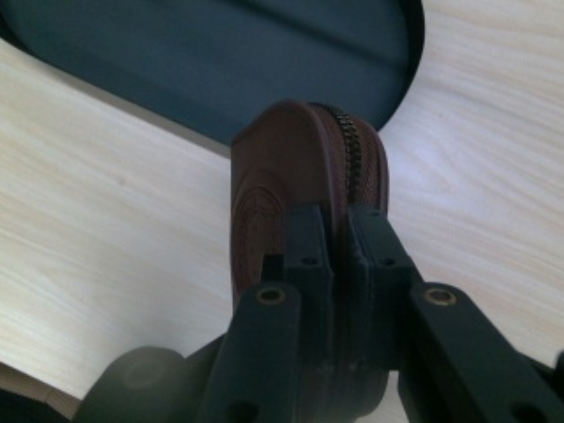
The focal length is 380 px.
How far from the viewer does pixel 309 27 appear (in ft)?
0.820

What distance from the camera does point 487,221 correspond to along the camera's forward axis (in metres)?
0.253

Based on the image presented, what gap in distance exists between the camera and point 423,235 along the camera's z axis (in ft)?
0.838

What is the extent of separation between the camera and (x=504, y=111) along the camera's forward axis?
24.8cm

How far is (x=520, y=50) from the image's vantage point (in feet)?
0.806

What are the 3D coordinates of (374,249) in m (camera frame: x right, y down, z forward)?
(0.020, 0.008, 0.082)

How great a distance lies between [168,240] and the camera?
0.265 m

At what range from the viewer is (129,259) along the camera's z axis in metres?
0.267

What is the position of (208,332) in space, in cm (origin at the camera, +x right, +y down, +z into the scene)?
(-5.0, 8.3, 26.6)

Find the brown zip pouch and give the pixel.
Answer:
(298, 177)

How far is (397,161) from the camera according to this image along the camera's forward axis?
25.4 cm

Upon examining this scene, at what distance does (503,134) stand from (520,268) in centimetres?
9.2

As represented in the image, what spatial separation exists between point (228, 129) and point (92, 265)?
0.132 m

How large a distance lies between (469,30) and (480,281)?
0.550ft

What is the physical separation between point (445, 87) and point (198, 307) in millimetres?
223
